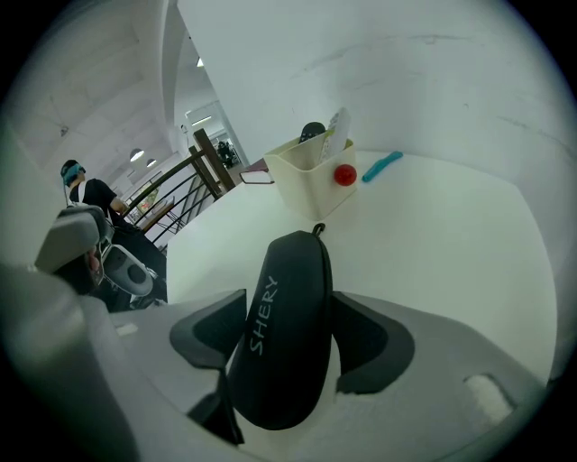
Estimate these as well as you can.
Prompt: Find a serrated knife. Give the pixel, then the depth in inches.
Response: no serrated knife in view

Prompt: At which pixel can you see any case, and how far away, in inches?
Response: 284,333, 3.3 in

